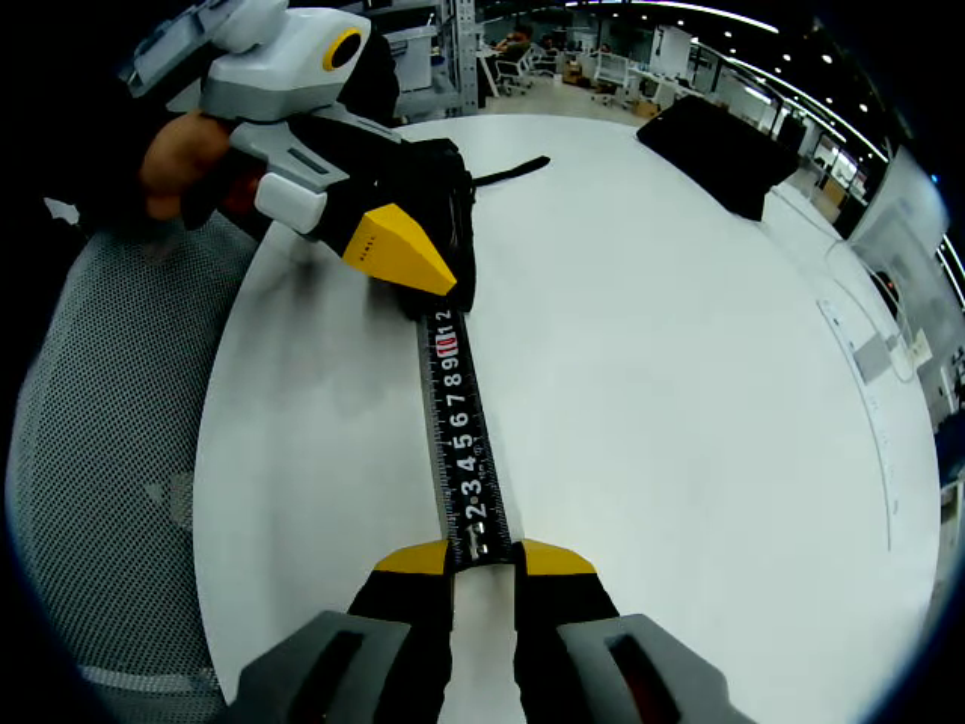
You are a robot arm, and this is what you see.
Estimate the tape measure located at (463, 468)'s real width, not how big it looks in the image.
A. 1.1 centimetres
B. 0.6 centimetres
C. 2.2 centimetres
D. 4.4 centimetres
C. 2.2 centimetres
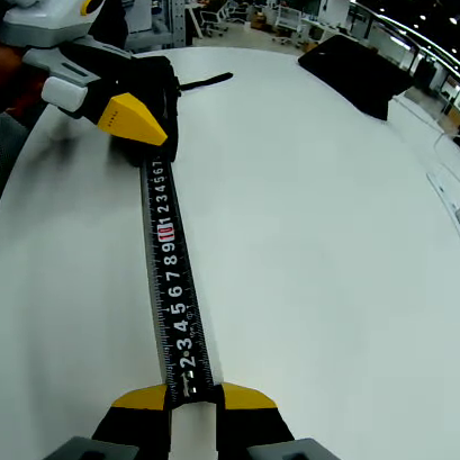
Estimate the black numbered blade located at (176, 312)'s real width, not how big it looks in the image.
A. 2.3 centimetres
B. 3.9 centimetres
A. 2.3 centimetres
